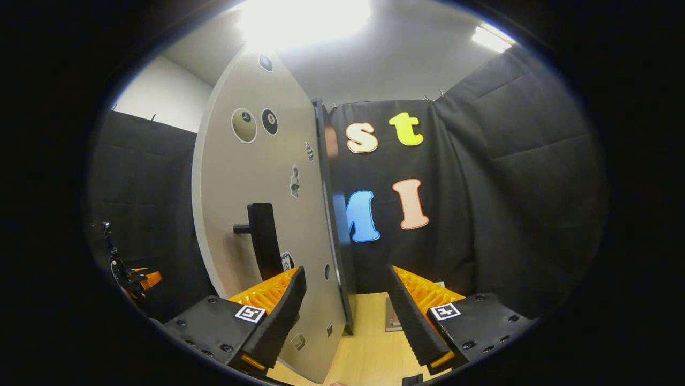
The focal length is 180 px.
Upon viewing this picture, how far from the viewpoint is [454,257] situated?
26.31 inches

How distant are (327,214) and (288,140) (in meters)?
0.202

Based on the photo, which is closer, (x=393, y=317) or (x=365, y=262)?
(x=393, y=317)

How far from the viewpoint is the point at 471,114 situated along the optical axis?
1.966 feet

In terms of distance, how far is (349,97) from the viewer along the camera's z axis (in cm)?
104.3

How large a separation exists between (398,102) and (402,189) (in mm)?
665

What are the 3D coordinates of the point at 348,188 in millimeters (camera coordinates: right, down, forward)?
(22, -45, 840)

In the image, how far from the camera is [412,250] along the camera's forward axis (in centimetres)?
74.2

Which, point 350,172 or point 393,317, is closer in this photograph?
point 393,317

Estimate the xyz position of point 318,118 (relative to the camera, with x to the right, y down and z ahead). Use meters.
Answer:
(-0.065, -0.232, 0.399)

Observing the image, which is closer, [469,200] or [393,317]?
[393,317]

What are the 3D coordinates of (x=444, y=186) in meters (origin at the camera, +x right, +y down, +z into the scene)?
(0.497, -0.057, 0.734)

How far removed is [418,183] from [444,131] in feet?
1.275

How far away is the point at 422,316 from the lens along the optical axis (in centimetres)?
6.3

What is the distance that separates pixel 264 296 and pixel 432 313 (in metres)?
0.104

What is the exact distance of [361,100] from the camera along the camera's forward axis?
3.318 feet

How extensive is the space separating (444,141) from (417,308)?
3.115 feet

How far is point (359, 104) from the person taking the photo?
949 millimetres

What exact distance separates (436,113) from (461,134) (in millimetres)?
245

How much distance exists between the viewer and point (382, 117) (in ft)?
2.964

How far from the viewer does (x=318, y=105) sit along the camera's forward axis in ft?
1.322
